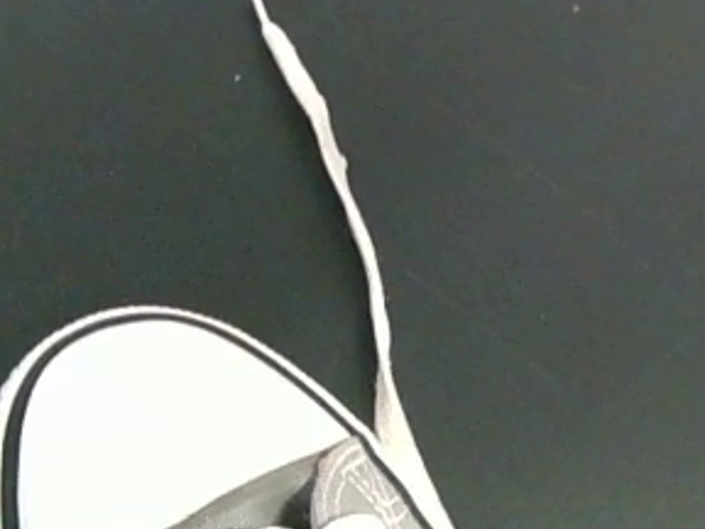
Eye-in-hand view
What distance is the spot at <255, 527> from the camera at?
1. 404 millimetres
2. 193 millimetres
2.
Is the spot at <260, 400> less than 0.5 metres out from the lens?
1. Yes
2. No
1.
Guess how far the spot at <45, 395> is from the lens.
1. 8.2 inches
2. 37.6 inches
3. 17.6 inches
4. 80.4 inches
1.
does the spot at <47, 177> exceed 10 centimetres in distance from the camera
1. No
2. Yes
2.
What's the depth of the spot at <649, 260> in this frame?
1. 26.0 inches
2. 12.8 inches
2.
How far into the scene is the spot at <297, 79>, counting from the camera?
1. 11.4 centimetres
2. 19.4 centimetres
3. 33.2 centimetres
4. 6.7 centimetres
3.
